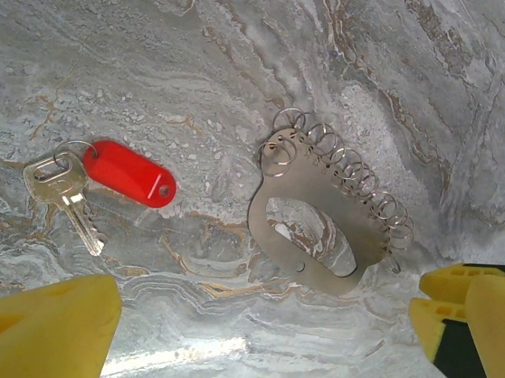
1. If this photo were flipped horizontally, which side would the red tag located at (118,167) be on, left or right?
Right
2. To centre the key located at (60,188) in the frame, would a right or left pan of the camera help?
Left
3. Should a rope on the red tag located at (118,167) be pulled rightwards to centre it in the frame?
Yes
